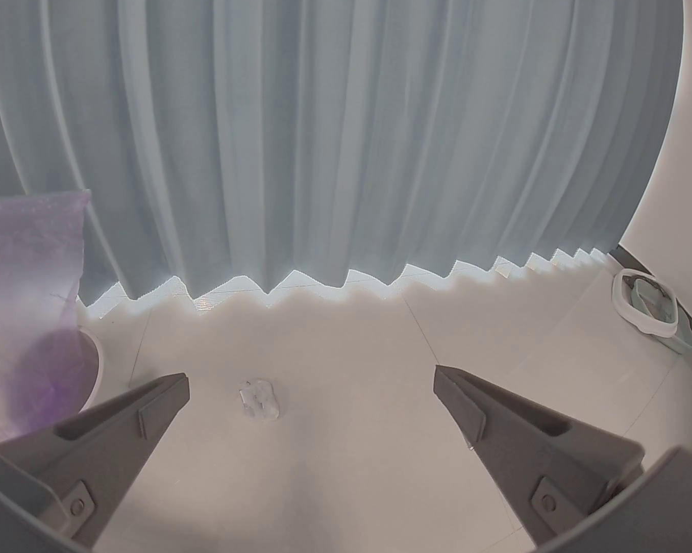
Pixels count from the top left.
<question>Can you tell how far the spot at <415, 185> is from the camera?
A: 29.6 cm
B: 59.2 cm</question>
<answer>B</answer>
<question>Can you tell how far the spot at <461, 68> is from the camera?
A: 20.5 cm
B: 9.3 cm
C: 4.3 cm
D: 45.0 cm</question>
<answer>D</answer>
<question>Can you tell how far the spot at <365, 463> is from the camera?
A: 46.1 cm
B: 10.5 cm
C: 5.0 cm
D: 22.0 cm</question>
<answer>A</answer>
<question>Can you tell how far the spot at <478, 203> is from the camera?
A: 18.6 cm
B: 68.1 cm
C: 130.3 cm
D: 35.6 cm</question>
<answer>B</answer>
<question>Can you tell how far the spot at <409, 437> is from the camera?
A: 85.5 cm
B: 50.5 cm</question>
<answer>B</answer>
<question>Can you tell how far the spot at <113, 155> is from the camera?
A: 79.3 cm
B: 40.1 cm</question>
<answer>B</answer>
